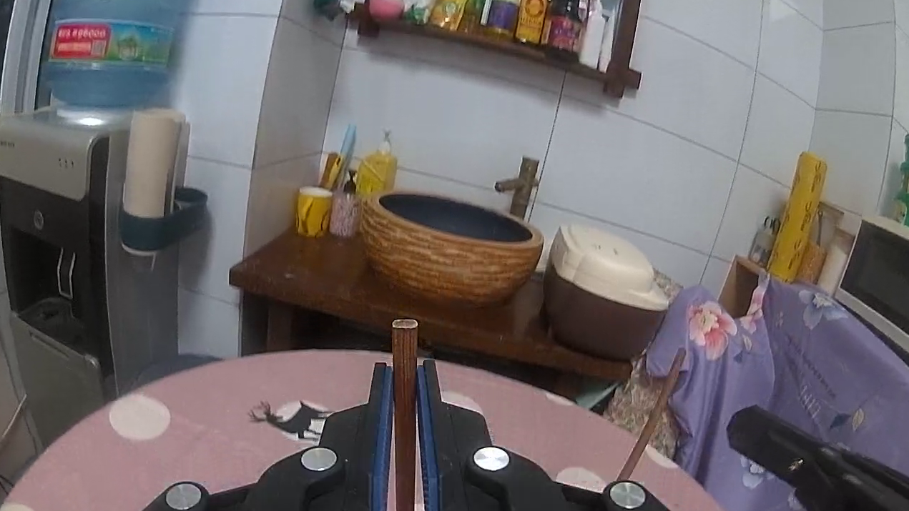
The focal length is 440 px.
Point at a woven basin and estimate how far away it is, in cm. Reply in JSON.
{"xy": [445, 249], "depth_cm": 75.2}
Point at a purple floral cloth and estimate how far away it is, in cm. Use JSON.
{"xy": [759, 359], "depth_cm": 71.3}
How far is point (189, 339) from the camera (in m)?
0.939
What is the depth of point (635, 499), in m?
0.062
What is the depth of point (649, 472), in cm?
45.8
